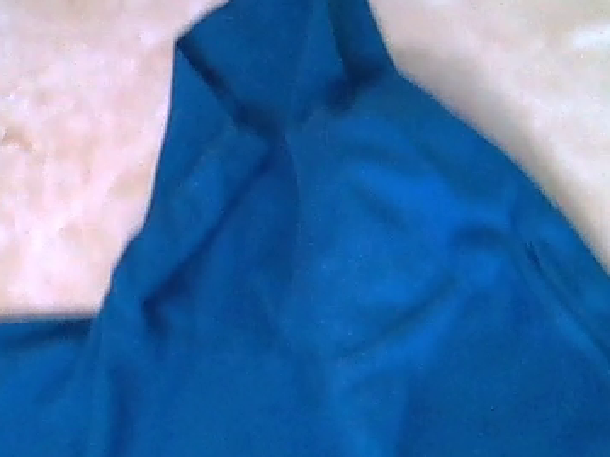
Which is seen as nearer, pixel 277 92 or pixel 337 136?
pixel 337 136

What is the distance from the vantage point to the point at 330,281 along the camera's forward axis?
9.94 inches

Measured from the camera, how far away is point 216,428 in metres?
0.283

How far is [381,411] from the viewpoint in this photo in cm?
25.3

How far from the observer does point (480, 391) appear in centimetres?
24.4

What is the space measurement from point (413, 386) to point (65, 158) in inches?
8.16

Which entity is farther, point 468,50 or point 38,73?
point 38,73

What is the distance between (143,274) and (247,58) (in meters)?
0.105

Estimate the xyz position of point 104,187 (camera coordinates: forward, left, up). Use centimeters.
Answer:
(32.6, 10.0, 2.0)

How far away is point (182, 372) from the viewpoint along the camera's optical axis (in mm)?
289

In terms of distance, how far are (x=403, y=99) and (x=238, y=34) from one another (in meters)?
0.086

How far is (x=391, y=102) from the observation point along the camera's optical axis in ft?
0.843

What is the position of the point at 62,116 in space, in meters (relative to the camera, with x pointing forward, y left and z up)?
(0.340, 0.126, 0.058)

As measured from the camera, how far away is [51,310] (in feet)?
1.077

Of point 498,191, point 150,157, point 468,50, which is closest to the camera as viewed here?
point 498,191

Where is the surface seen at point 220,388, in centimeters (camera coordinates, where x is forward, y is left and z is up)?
(28.4, 3.7, -6.9)

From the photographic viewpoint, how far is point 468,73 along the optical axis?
274mm

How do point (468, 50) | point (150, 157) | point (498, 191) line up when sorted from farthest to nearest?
point (150, 157), point (468, 50), point (498, 191)

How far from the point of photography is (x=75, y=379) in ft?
1.005

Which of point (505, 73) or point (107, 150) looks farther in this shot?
point (107, 150)

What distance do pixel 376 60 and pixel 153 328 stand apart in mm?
149

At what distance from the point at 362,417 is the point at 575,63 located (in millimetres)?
155

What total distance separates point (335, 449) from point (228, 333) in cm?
6.5
